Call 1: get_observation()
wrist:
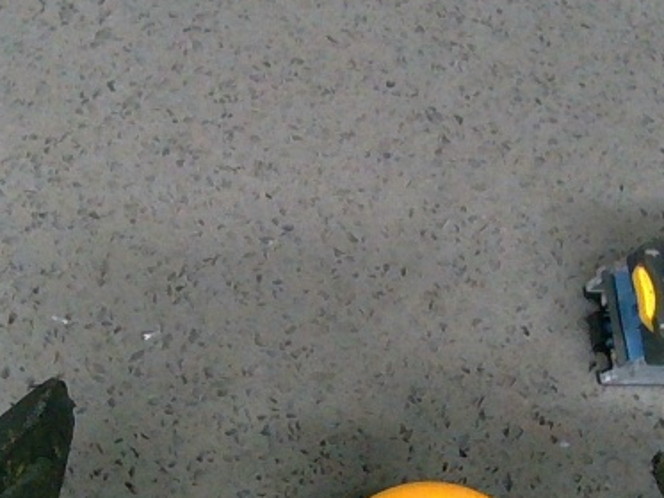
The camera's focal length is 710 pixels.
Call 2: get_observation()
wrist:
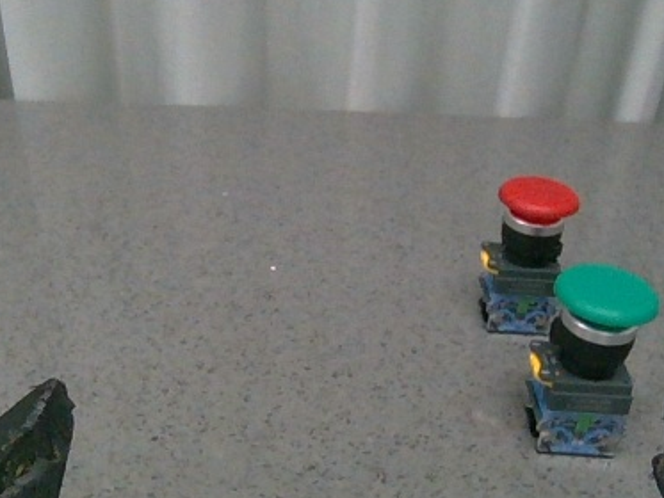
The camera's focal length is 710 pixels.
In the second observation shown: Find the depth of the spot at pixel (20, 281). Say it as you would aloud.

forty centimetres

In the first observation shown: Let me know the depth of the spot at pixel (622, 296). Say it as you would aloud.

nineteen centimetres

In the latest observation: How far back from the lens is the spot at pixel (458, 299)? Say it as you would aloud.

forty centimetres

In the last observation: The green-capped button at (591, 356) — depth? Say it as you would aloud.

twenty-eight centimetres

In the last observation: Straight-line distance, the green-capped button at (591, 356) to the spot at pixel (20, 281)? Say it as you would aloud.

thirty centimetres

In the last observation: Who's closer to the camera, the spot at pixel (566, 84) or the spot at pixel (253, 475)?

the spot at pixel (253, 475)

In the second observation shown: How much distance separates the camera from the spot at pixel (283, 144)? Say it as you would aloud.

sixty centimetres

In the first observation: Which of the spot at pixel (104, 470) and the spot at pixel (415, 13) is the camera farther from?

the spot at pixel (415, 13)

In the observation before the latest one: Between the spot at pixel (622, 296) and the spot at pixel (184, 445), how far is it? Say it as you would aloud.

twelve centimetres

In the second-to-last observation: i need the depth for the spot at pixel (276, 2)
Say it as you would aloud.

twenty-four centimetres

